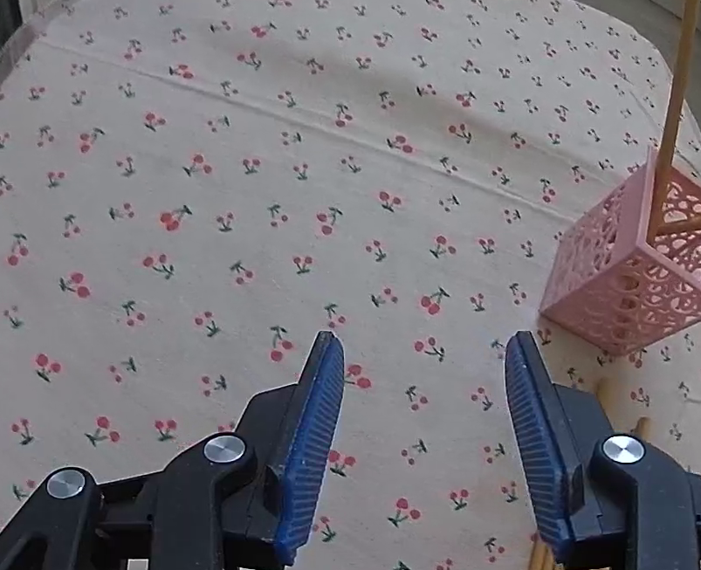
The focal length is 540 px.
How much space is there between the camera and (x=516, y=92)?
0.378m

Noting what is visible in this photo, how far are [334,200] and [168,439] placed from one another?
0.535 feet

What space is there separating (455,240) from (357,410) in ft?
0.400

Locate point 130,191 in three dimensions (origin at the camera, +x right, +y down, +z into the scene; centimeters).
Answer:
(-12.4, -4.8, 28.1)

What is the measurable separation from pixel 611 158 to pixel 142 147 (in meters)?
0.337

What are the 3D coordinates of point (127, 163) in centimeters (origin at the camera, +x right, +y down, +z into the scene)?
(-13.0, -6.5, 28.6)

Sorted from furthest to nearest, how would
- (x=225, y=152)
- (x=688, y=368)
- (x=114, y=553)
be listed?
(x=688, y=368) → (x=225, y=152) → (x=114, y=553)

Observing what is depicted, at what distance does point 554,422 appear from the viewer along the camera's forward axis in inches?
3.32

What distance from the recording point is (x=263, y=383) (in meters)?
0.263

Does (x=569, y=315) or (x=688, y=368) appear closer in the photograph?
(x=569, y=315)

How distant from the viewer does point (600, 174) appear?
36.9 cm

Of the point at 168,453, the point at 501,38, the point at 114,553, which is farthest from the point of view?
the point at 501,38

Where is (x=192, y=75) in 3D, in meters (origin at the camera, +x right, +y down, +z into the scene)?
(-0.105, -0.131, 0.319)

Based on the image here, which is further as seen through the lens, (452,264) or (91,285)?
(452,264)

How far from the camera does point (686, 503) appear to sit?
2.39 inches

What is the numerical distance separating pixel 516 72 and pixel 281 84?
190 mm

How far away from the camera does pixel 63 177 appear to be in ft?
0.892

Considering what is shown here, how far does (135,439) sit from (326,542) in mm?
101

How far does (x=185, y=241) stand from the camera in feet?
0.916

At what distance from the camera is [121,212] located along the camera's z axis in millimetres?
275

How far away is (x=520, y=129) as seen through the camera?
1.192ft

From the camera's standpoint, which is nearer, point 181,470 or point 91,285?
point 181,470

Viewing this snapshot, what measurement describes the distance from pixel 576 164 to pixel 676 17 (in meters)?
1.118
